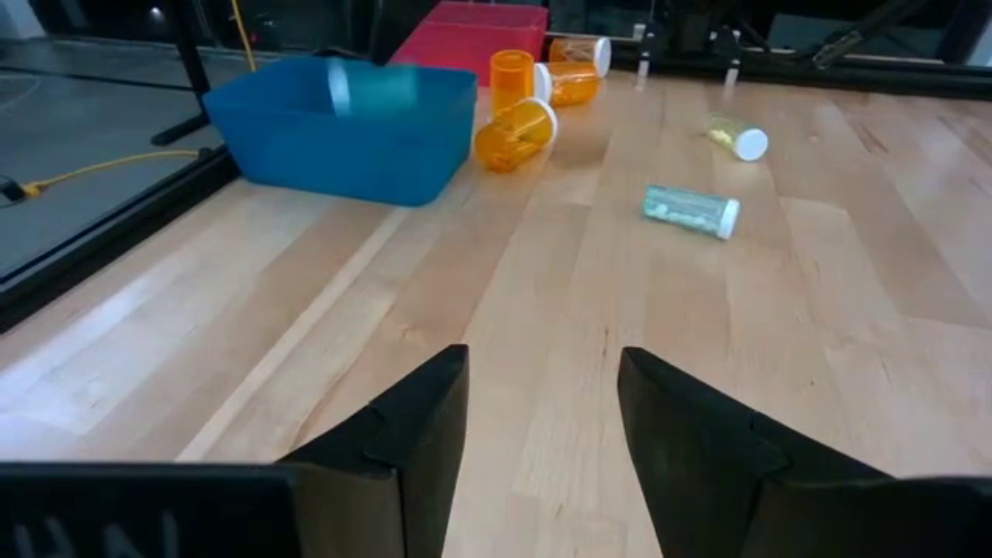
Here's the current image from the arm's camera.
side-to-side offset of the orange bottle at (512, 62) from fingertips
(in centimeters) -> Left: 0.1 centimeters
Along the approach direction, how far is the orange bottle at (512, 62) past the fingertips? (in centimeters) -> 39.6 centimeters
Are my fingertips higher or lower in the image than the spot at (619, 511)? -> Higher
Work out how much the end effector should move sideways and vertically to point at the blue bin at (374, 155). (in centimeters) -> Left: 10.0 centimeters, up: 2.0 centimeters
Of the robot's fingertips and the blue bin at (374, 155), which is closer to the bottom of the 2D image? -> The robot's fingertips
